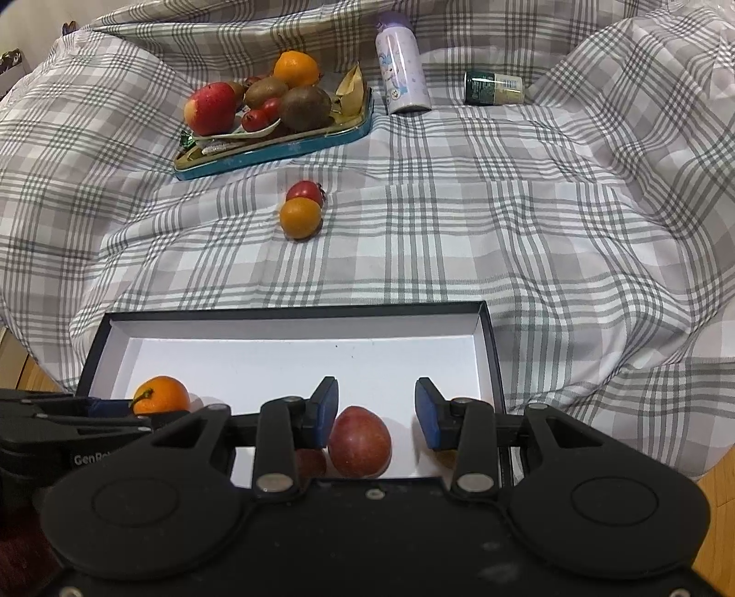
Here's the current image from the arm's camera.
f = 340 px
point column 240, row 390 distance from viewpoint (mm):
246
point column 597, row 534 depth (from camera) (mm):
37
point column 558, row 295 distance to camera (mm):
254
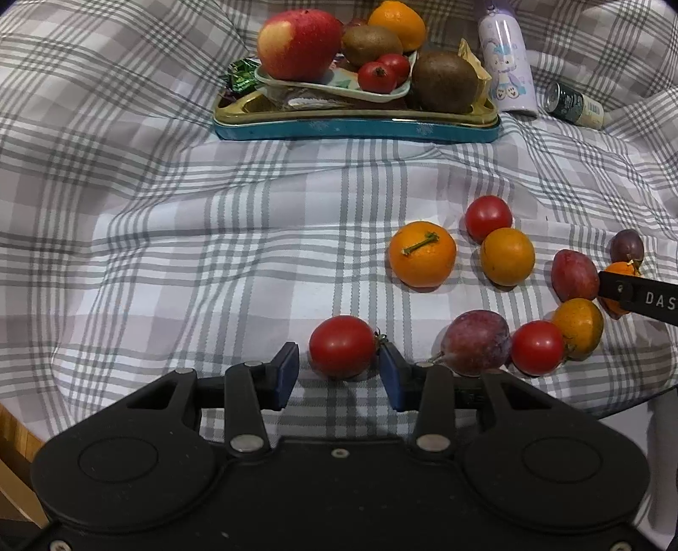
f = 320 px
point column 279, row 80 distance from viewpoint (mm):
247
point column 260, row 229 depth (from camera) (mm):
223
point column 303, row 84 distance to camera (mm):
245
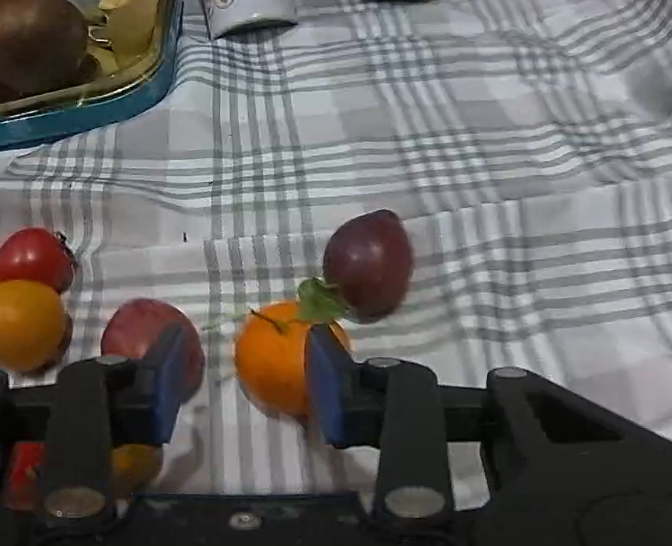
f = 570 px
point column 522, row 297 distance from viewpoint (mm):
250
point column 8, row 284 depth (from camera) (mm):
220
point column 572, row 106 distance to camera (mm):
335
